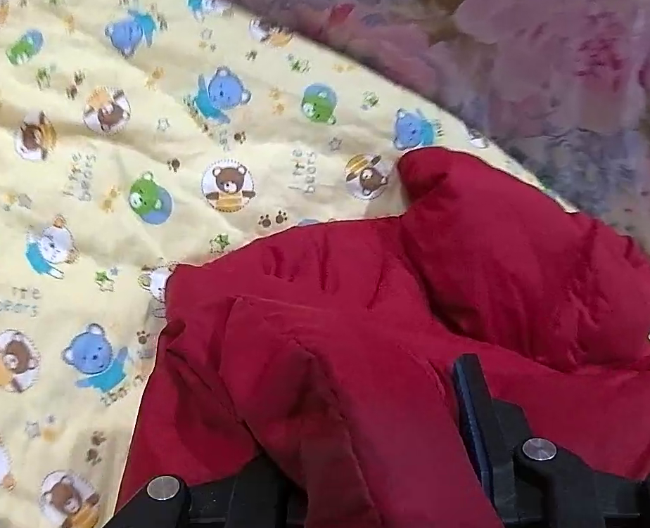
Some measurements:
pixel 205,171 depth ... 274 millimeters
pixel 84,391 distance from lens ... 207 millimeters
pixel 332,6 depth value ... 284 millimeters
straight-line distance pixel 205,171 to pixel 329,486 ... 240 millimeters
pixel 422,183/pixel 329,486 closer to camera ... pixel 329,486
